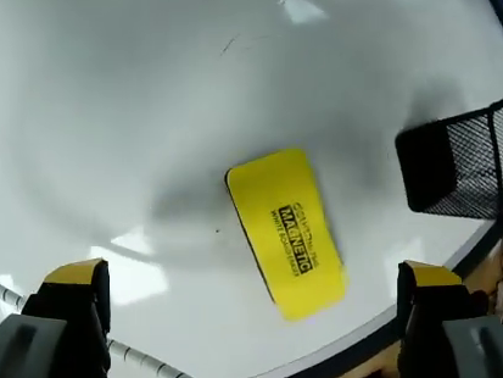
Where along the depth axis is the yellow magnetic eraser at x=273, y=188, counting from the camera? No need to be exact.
approx. 15 cm
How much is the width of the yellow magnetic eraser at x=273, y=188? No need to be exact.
approx. 5 cm
